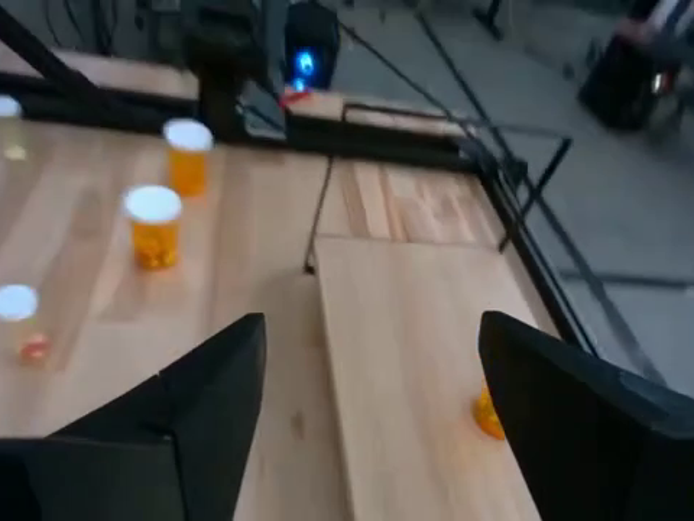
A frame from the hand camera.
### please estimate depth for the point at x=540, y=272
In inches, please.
20.6 in.

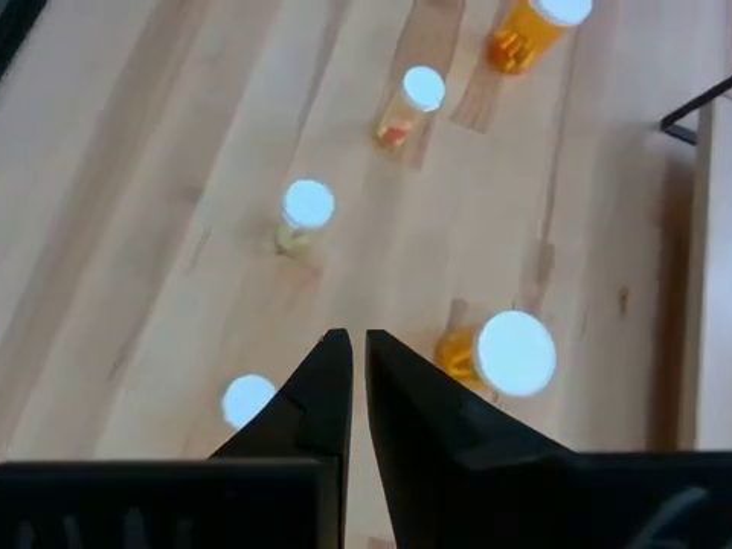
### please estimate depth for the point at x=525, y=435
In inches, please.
2.5 in.

